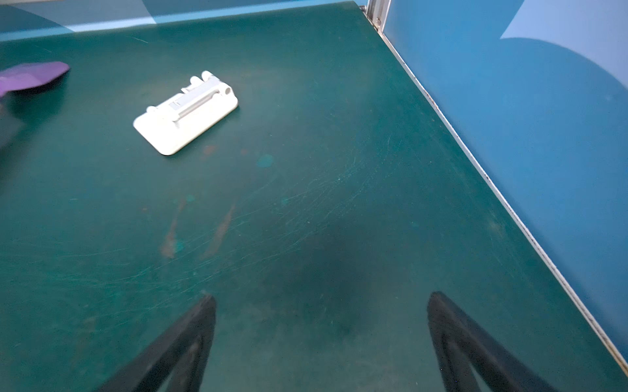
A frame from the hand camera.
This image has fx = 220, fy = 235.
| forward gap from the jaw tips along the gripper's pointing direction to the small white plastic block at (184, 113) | 20 cm. |
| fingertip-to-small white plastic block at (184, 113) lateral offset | 15 cm to the left. |
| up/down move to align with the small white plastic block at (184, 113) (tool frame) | 4 cm up. |
